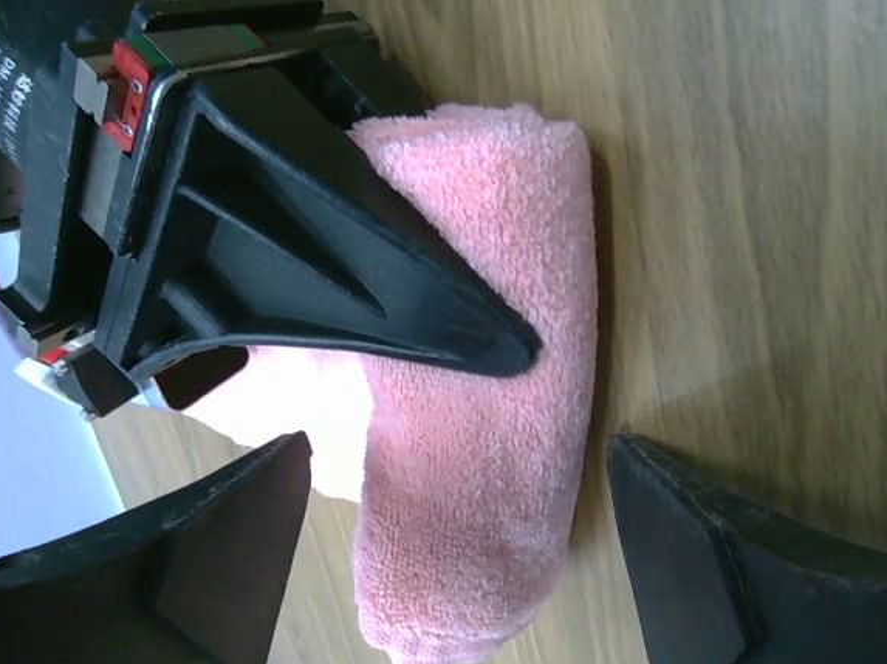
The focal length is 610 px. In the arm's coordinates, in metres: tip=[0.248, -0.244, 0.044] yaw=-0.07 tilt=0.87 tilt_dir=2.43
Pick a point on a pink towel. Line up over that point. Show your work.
Pink towel: at (458, 463)
Where the gripper would land: (458, 444)
Error right in the picture ≈ 0.006 m
Error up in the picture ≈ -0.001 m
Picture right, in the arm's axes = (cos(yaw), sin(yaw)) = (cos(-0.07), sin(-0.07)) = (0.998, -0.070)
Picture up, in the arm's axes = (-sin(yaw), cos(yaw)) = (0.070, 0.998)
Move = error right × picture right + error up × picture up = 0.006 × (0.998, -0.070) + (-0.001) × (0.070, 0.998) = (0.006, -0.001) m
Goal = tip + move = (0.248, -0.244) + (0.006, -0.001) = (0.254, -0.245) m
Distance to move = √(0.006² + (-0.001)²) = 0.006 m
Already lined up (within 0.02 m)? 0.006 < 0.02, so yes
